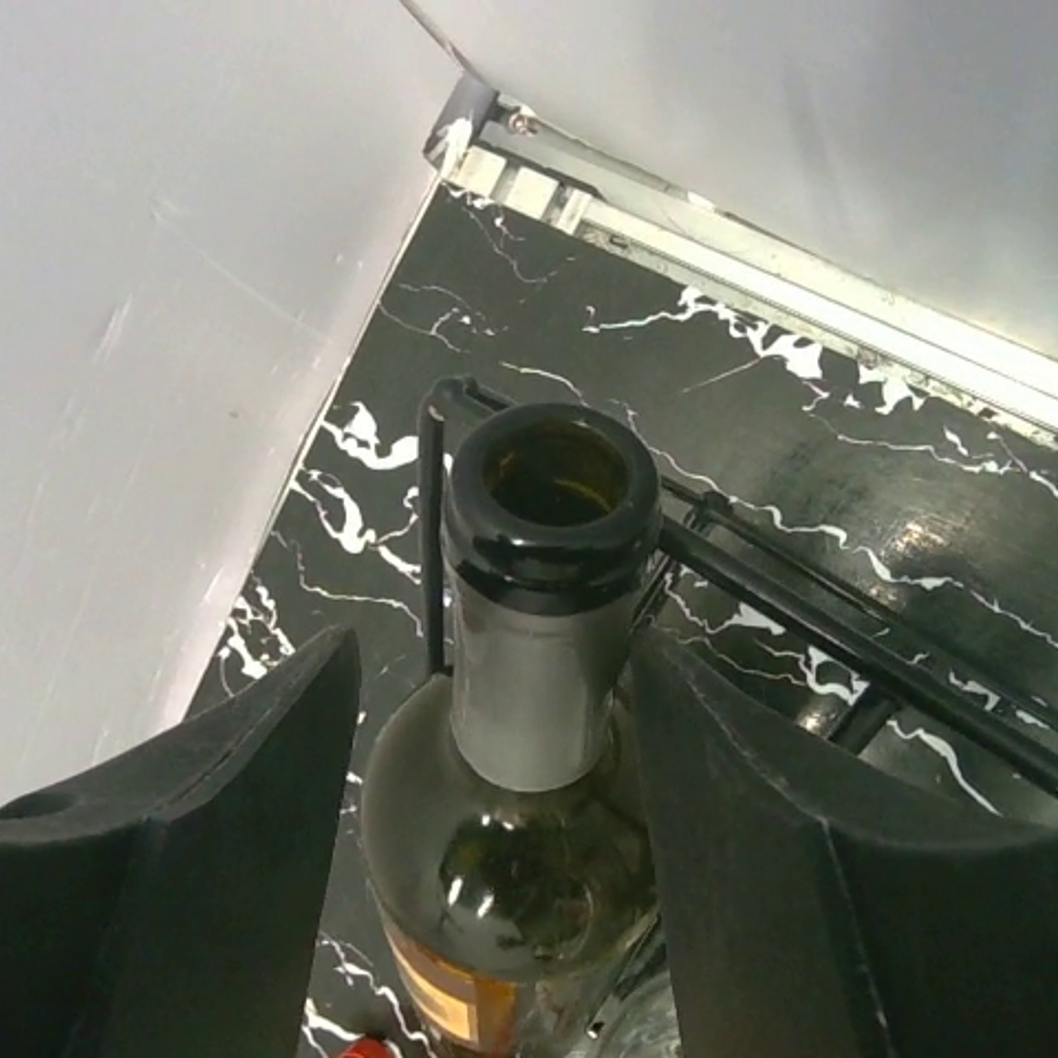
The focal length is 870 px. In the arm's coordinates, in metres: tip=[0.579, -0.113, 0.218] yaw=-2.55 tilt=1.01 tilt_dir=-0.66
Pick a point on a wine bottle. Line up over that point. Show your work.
Wine bottle: pixel (508, 854)
Going straight down, the gripper lands at: (492, 652)
Error right in the image ≈ -0.006 m
Error up in the image ≈ -0.039 m
Image right, in the arm's axes = (cos(yaw), sin(yaw)) = (cos(-2.55), sin(-2.55)) = (-0.830, -0.558)
Image up, in the arm's axes = (-sin(yaw), cos(yaw)) = (0.558, -0.830)
Move = error right × image right + error up × image up = -0.006 × (-0.830, -0.558) + (-0.039) × (0.558, -0.830) = (-0.017, 0.036) m
Target = tip + move = (0.579, -0.113) + (-0.017, 0.036) = (0.562, -0.077) m
Length of the move = √((-0.017)² + 0.036²) = 0.040 m
Already lined up (within 0.02 m)? 0.040 ≥ 0.02, so no
